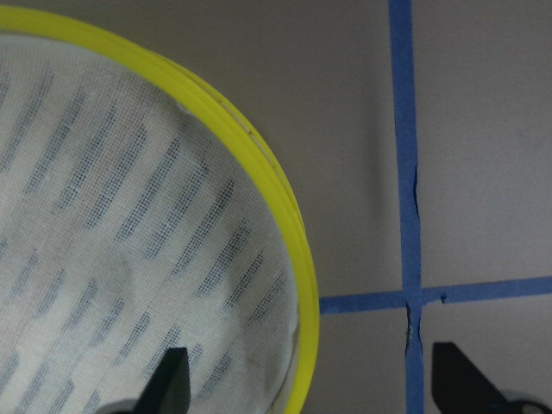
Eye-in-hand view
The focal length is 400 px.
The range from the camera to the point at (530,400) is 22.4 cm.
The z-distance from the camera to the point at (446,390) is 13.2 cm.
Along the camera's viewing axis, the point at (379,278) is 20.5 cm out.
